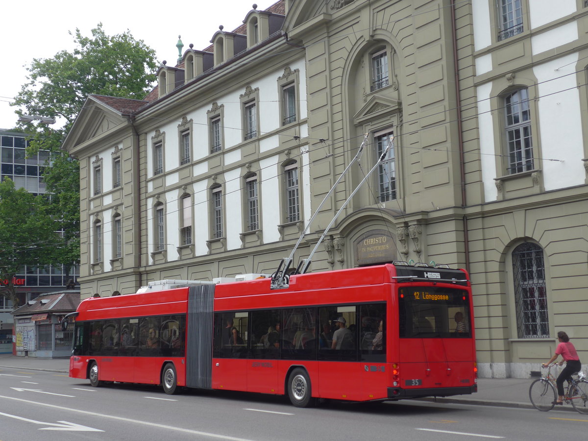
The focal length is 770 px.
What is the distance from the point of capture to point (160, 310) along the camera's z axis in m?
22.0

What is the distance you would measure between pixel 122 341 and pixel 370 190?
30.4 ft

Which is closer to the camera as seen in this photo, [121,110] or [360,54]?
[360,54]

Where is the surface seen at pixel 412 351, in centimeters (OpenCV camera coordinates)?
(224, 247, 1459)

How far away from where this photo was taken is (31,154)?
4928 centimetres

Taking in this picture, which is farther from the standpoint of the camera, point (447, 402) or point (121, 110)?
point (121, 110)

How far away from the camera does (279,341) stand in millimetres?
17359

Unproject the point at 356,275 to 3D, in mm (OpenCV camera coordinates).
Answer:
(1242, 1086, 15391)

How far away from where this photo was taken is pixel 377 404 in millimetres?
17156

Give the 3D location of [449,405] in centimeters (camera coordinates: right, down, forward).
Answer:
(333, 398, 1661)

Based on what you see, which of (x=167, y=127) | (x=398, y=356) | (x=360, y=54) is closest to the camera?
(x=398, y=356)

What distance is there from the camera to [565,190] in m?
19.4

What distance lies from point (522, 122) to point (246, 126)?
45.2ft

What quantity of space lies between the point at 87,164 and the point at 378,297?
3368cm

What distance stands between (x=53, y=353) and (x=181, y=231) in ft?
61.2

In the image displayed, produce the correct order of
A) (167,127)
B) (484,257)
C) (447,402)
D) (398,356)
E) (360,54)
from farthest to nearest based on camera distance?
(167,127), (360,54), (484,257), (447,402), (398,356)

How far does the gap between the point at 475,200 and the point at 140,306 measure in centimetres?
1021

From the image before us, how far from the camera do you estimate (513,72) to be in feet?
68.8

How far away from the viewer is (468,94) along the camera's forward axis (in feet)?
73.0

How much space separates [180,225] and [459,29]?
18.2 meters

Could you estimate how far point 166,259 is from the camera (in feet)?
123

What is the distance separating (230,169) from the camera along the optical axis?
3275 centimetres

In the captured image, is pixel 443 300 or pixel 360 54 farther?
pixel 360 54
